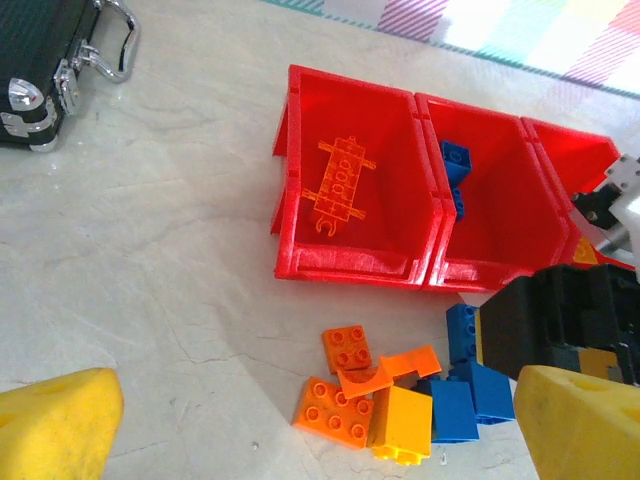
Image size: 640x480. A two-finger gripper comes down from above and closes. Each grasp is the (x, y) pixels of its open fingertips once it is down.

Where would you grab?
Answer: [[398, 338], [415, 403]]

